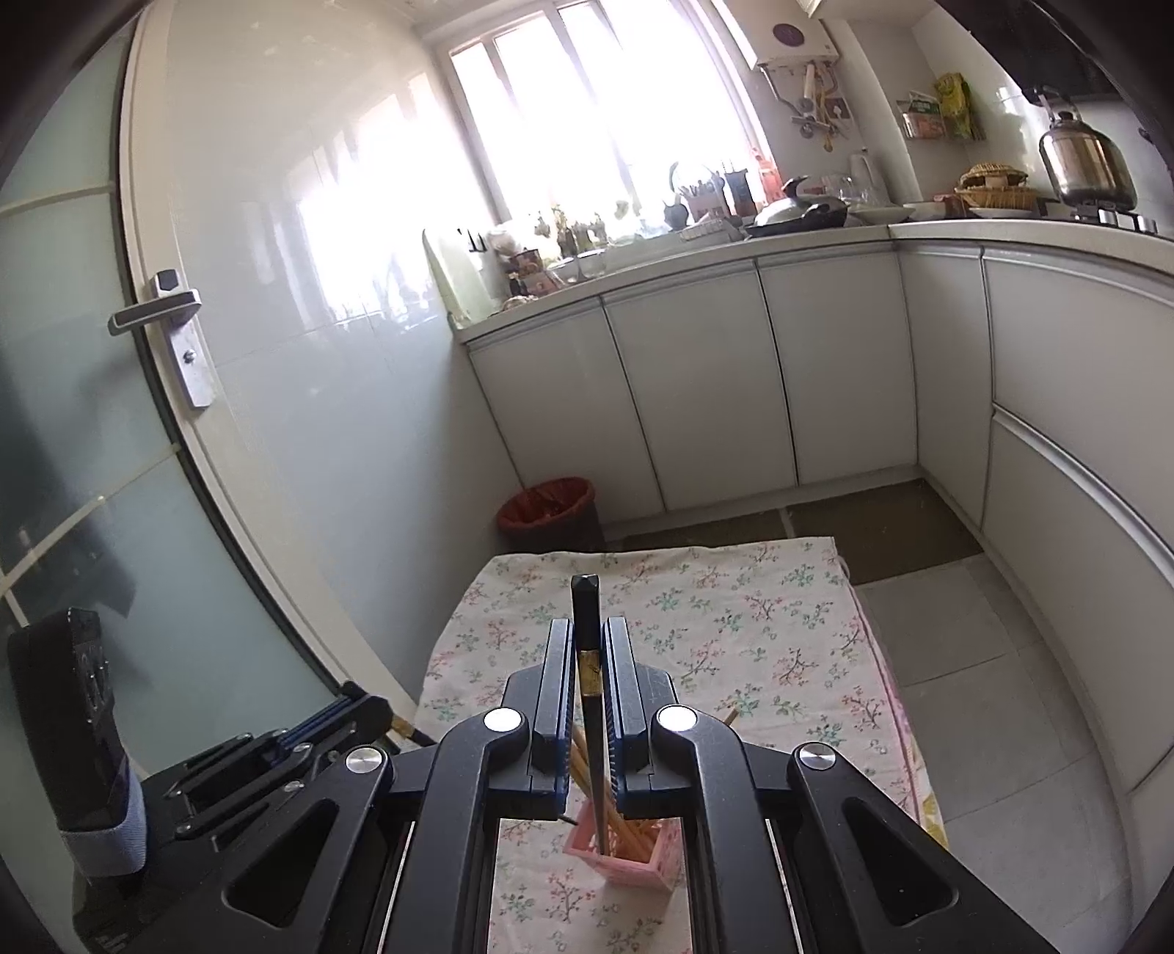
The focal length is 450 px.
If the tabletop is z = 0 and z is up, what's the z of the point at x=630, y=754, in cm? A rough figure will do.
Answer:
36 centimeters
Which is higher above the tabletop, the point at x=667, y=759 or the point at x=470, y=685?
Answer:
the point at x=667, y=759
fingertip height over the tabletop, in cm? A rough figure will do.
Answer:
34 centimeters
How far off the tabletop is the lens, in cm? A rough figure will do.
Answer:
43 centimeters
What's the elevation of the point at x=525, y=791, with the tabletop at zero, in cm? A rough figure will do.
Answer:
37 centimeters
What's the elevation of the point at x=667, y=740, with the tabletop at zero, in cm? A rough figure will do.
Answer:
36 centimeters
